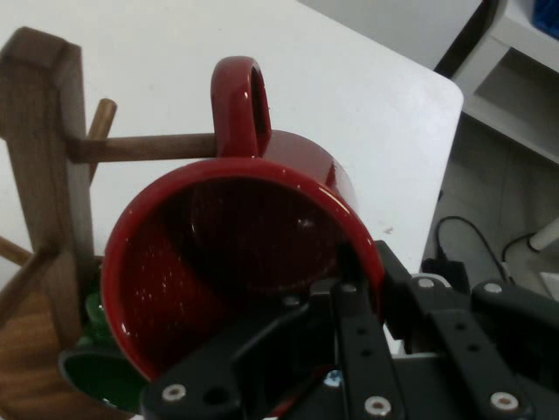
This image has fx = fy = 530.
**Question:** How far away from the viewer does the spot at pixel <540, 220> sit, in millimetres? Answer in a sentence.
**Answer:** From the lens, the spot at pixel <540, 220> is about 1475 millimetres away.

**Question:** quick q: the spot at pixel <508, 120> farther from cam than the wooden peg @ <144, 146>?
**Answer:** Yes

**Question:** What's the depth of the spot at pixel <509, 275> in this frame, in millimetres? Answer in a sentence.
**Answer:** Seen from the camera, the spot at pixel <509, 275> lies at a depth of 1341 millimetres.

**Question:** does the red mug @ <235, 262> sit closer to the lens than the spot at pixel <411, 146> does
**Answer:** Yes

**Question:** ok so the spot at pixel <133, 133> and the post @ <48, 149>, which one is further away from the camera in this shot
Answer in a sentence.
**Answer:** As for the spot at pixel <133, 133> and the post @ <48, 149>, the farther away is the spot at pixel <133, 133>.

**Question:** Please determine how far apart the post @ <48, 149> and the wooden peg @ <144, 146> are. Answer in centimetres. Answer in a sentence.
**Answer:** distance from the post @ <48, 149> to the wooden peg @ <144, 146> is roughly 3 centimetres

